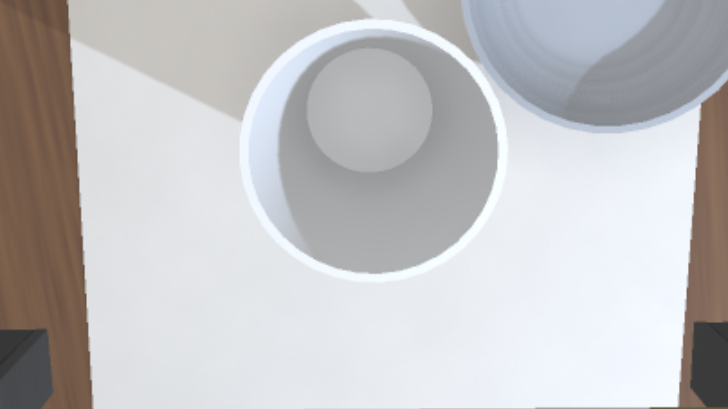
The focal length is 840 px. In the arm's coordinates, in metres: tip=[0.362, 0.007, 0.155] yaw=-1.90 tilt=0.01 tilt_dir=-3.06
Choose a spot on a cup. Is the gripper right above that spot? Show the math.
Cup: pixel (373, 150)
Where the gripper would land: (362, 120)
Error right in the picture ≈ 0.005 m
Error up in the picture ≈ -0.013 m
Picture right, in the arm's axes = (cos(yaw), sin(yaw)) = (cos(-1.90), sin(-1.90)) = (-0.323, -0.946)
Picture up, in the arm's axes = (-sin(yaw), cos(yaw)) = (0.946, -0.323)
Move = error right · picture right + error up · picture up = 0.005 · (-0.323, -0.946) + (-0.013) · (0.946, -0.323) = (-0.014, -0.001) m
New position = tip + move = (0.362, 0.007) + (-0.014, -0.001) = (0.348, 0.006) m
Distance to move = √((-0.014)² + (-0.001)²) = 0.014 m
Lined up (within 0.02 m)? 0.014 < 0.02, so yes
